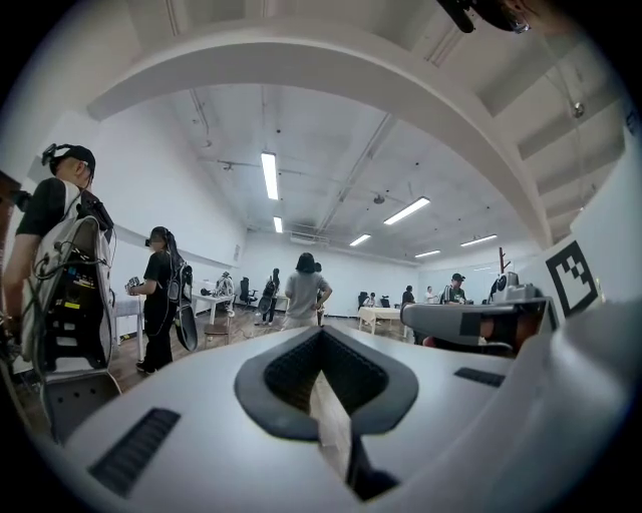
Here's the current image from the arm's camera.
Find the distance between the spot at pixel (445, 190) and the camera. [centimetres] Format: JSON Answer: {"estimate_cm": 258.4}
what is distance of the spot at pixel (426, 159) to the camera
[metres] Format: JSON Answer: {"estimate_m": 2.034}
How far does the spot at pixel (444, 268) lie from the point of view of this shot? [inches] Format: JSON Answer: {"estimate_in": 185.5}
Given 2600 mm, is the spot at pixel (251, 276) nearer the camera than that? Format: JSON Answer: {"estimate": false}
